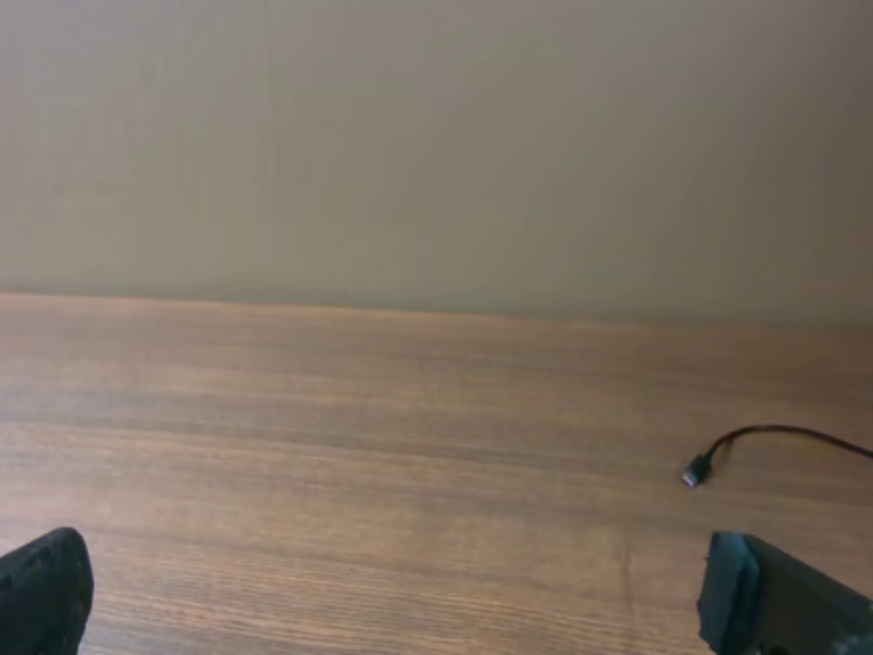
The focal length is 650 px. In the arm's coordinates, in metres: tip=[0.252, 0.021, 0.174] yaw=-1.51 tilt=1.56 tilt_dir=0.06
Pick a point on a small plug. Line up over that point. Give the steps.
Small plug: pixel (700, 468)
Where the gripper would land: below the image
Offset right in the image ~ 0.180 m
Offset up in the image ~ 0.262 m
Image right, in the arm's axes = (cos(yaw), sin(yaw)) = (cos(-1.51), sin(-1.51)) = (0.061, -0.998)
Image up, in the arm's axes = (-sin(yaw), cos(yaw)) = (0.998, 0.061)
Move = offset right * image right + offset up * image up = 0.180 * (0.061, -0.998) + 0.262 * (0.998, 0.061) = (0.272, -0.164) m
Goal = tip + move = (0.252, 0.021) + (0.272, -0.164) = (0.524, -0.143) m
Length of the move = sqrt(0.272**2 + (-0.164)**2) = 0.318 m
Lined up to begin with (within 0.02 m)? 0.318 >= 0.02, so no
